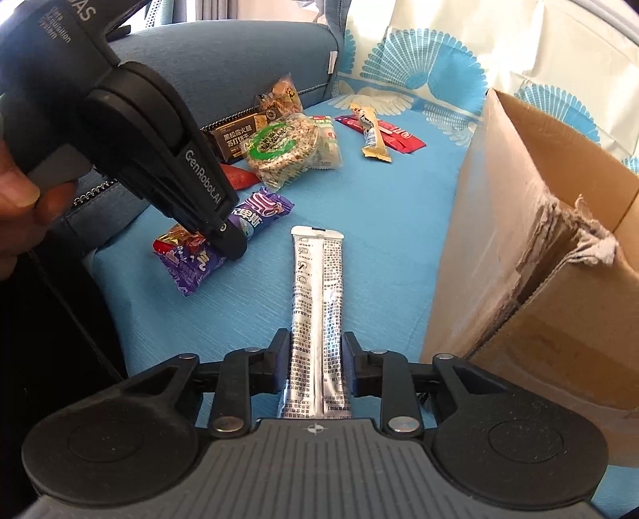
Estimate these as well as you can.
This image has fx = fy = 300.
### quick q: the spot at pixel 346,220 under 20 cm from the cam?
no

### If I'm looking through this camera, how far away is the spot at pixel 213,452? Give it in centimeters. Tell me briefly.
The depth of the spot at pixel 213,452 is 4.7 cm.

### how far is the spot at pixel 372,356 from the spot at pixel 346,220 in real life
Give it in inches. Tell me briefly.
Straight-line distance, the spot at pixel 346,220 to the spot at pixel 372,356: 7.0 in.

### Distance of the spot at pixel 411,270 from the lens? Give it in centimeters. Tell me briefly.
Relative to the camera, the spot at pixel 411,270 sits at a depth of 22.6 cm.

